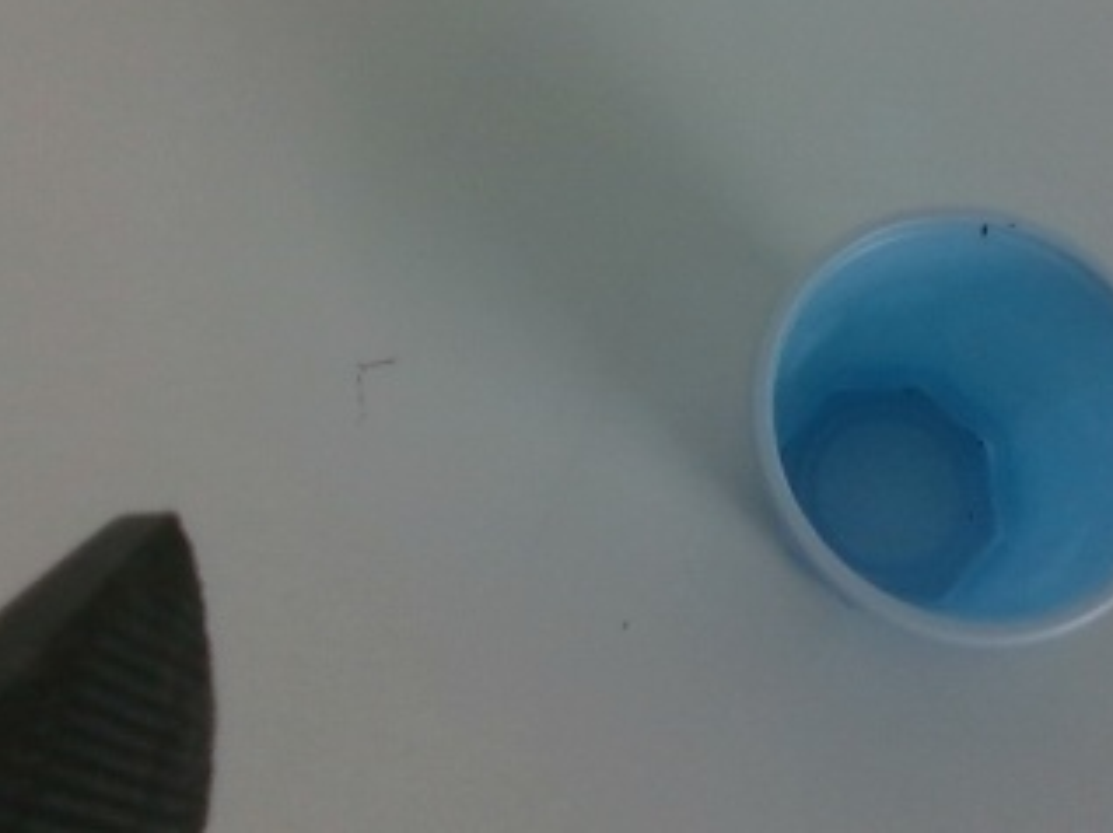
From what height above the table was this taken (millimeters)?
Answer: 332 mm
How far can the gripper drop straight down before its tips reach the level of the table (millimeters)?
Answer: 212 mm
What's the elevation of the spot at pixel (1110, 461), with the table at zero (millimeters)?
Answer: 59 mm
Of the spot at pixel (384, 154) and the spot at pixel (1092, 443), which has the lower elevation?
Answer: the spot at pixel (384, 154)
